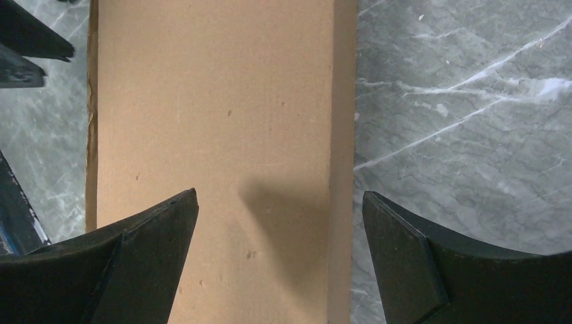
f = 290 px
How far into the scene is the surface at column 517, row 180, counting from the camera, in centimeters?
17.1
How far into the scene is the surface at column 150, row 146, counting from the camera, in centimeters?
19.8
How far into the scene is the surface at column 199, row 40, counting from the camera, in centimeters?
18.1
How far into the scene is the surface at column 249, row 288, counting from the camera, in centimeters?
16.8
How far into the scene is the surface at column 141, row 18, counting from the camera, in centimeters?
20.0
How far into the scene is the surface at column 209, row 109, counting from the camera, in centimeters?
17.9
